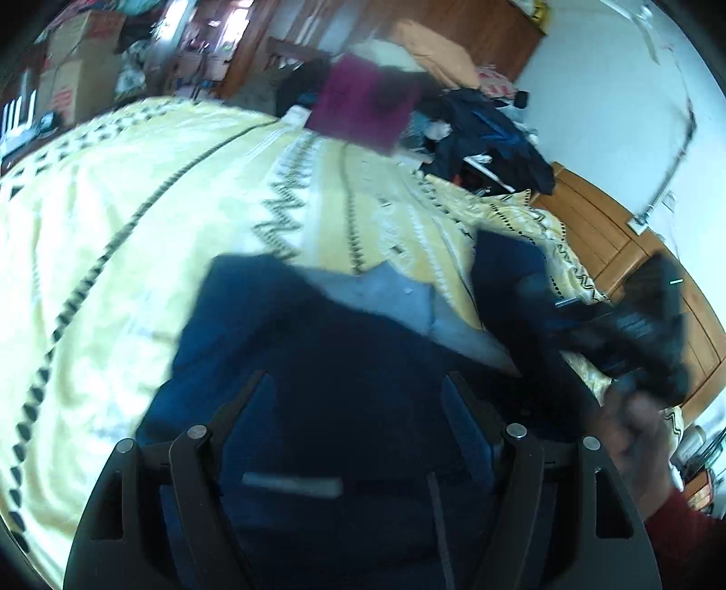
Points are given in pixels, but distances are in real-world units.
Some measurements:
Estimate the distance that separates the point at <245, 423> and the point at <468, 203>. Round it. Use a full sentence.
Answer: The point at <245, 423> and the point at <468, 203> are 51 inches apart.
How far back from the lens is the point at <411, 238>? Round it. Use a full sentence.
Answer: In this image, the depth of the point at <411, 238> is roughly 23 inches.
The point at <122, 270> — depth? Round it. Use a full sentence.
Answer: The distance from the camera to the point at <122, 270> comes out to 9 inches.
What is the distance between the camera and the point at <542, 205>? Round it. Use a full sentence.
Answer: The estimated depth of the point at <542, 205> from the camera is 50 inches.
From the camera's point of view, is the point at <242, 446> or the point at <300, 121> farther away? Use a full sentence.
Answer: Between the point at <300, 121> and the point at <242, 446>, the greater distance from the camera belongs to the point at <300, 121>.
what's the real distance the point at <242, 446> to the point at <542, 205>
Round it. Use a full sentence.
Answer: Taking depth into account, the point at <242, 446> and the point at <542, 205> are 67 inches apart.
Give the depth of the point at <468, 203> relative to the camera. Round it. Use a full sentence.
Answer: Relative to the camera, the point at <468, 203> sits at a depth of 46 inches.
